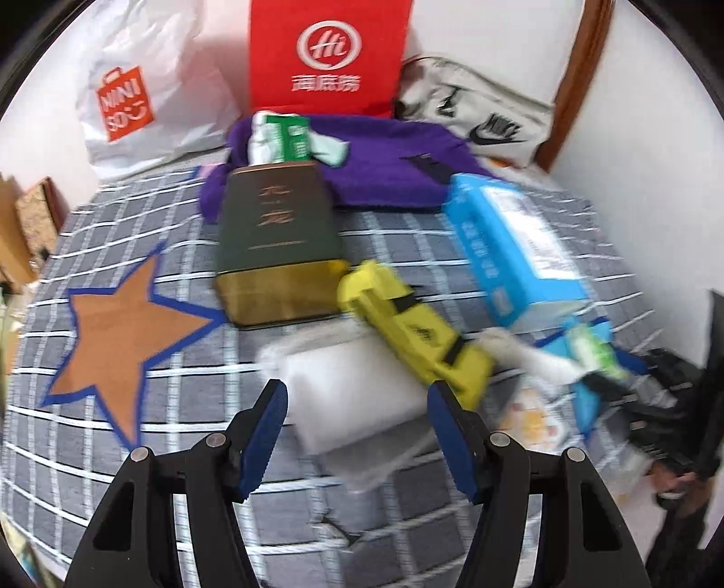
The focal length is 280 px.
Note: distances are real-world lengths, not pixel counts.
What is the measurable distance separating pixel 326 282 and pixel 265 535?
0.510 feet

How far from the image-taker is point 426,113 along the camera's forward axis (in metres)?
0.37

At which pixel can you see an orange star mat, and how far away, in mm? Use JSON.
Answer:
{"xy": [122, 334], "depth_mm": 161}

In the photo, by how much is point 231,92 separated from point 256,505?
0.49m

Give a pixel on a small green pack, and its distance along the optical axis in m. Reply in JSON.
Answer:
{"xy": [289, 135], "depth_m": 0.265}

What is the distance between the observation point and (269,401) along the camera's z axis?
0.10 metres

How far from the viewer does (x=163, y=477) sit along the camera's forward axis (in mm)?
57

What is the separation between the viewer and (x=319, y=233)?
0.16 meters

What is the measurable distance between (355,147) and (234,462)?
397 mm

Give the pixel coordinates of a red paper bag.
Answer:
(326, 54)

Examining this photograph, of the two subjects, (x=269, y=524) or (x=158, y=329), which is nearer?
(x=269, y=524)

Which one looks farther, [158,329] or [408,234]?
[408,234]

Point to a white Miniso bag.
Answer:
[135, 95]

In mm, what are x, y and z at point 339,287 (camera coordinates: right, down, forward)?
(-11, -16, 171)

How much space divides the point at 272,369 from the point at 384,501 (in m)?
0.11

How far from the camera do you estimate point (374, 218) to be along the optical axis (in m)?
0.26

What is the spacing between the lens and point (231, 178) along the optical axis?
0.18 m

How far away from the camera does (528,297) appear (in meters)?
0.17

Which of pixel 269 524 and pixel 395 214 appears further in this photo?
pixel 395 214

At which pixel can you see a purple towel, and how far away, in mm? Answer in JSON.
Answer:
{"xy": [384, 172], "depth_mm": 316}

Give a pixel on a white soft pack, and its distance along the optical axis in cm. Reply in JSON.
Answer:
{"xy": [353, 398], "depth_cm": 13.3}

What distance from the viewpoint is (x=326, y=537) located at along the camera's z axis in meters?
0.12

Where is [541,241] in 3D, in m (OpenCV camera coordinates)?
(0.164, -0.065, 0.203)
